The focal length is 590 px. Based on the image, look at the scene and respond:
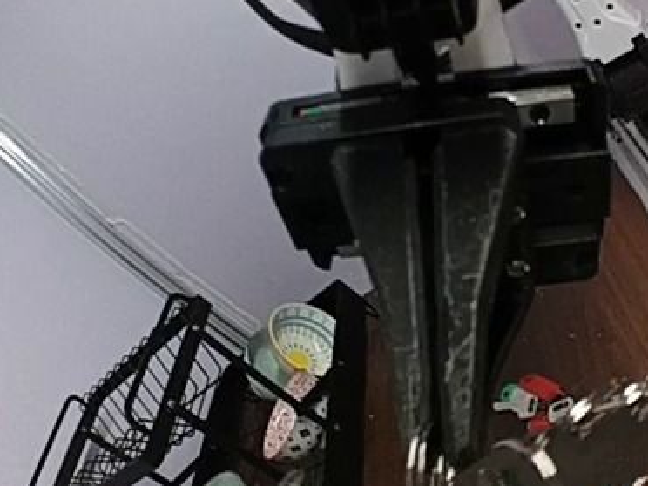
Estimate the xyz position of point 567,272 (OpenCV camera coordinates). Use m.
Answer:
(0.075, 0.010, 0.172)

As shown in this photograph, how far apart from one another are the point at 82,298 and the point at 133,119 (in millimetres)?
287

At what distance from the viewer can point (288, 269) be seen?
96.6 centimetres

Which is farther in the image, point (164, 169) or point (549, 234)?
point (164, 169)

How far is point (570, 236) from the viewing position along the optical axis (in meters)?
0.164

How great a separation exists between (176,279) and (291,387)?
0.369 meters

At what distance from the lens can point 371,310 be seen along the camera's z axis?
0.808 meters

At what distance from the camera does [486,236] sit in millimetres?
124

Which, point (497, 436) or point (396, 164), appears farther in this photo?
point (497, 436)

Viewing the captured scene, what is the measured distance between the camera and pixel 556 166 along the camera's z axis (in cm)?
15.2

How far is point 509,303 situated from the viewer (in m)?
0.159

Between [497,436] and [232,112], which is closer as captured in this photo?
[497,436]

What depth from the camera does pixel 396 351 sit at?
123mm

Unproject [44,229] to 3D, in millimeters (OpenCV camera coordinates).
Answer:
(-456, -16, 884)

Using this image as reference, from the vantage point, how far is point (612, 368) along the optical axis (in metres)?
0.446

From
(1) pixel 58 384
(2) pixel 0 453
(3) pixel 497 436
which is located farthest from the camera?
(1) pixel 58 384

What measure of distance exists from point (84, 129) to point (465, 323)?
2.852 feet

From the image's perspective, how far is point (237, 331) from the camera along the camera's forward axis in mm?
1052

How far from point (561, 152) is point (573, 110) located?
0.012 meters

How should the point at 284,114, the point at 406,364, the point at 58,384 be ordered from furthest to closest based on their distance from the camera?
the point at 58,384 → the point at 284,114 → the point at 406,364

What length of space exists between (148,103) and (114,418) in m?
0.449

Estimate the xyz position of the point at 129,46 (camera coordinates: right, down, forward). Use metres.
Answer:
(-0.281, -0.271, 0.770)

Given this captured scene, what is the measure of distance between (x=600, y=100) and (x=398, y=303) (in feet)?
0.263
